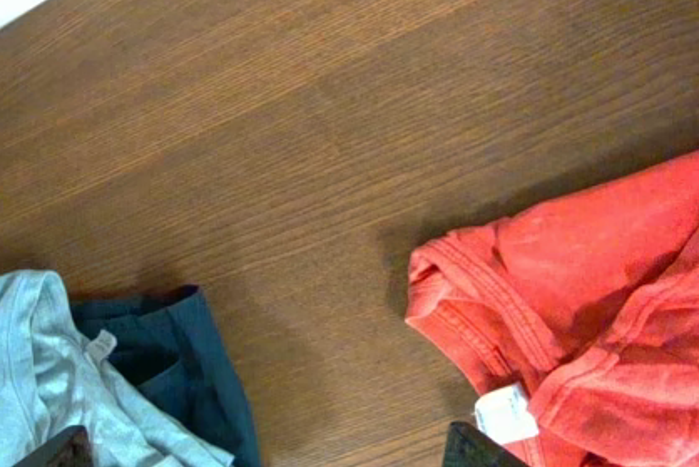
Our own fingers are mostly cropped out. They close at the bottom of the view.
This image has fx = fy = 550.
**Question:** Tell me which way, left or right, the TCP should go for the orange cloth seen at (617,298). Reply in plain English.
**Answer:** I'm going with right.

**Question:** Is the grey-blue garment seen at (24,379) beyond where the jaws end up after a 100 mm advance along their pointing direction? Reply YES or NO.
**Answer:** YES

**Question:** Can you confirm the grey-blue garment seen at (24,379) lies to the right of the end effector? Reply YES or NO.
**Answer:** NO

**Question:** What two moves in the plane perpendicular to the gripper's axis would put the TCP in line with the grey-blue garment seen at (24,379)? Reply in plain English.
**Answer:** Move 157 mm to the left and 147 mm down.

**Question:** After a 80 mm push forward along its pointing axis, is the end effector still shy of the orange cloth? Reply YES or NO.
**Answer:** YES

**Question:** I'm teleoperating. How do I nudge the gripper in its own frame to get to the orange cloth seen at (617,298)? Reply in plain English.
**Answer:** Using the gripper's own axes, the move from the fingertips to the orange cloth seen at (617,298) is 202 mm to the right, 86 mm down and 201 mm forward.

